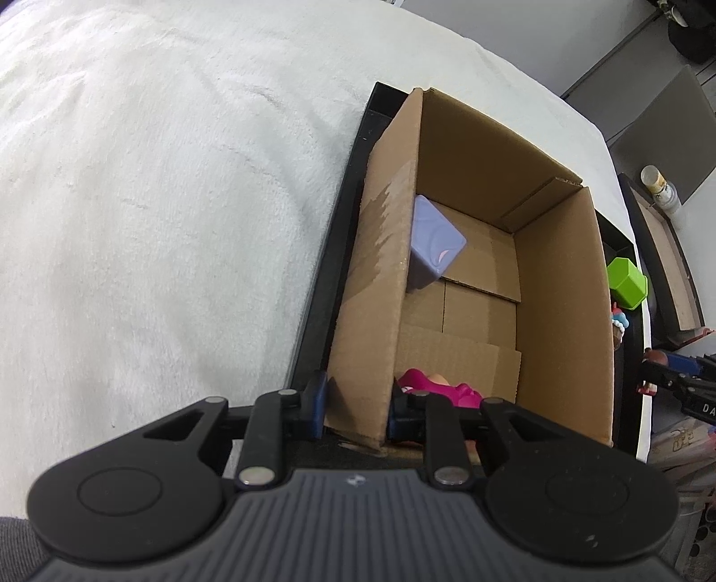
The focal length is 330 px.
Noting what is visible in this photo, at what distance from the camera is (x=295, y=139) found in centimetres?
25.4

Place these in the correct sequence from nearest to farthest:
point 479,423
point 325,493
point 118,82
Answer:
point 325,493
point 479,423
point 118,82

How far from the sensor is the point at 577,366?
18.1 cm

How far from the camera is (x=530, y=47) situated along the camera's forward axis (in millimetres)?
1054

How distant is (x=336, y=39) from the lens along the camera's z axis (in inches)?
12.94

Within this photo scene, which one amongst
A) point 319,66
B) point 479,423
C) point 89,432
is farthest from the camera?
point 319,66

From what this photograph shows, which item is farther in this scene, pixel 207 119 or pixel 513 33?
pixel 513 33

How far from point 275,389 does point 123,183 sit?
0.188 metres

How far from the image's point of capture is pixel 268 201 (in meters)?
0.229

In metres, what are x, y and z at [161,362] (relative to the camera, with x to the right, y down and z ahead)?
(-0.116, 0.038, 0.177)

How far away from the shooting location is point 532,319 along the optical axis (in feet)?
0.793

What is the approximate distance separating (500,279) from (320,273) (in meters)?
0.152

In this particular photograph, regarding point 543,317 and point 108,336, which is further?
point 543,317

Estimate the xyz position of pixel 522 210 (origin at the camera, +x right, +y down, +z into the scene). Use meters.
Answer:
(0.140, -0.074, 0.245)

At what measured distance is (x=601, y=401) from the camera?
0.153 metres

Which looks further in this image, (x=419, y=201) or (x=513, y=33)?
(x=513, y=33)

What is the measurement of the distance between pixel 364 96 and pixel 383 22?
22.9 cm

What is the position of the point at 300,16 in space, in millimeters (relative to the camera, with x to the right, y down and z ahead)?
(-72, -383, 328)

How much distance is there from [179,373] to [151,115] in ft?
0.726

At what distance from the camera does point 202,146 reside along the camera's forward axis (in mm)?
224

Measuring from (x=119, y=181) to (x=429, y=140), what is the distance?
0.746 feet

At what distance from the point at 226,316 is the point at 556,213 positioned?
257 mm

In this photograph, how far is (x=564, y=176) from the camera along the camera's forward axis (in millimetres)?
199
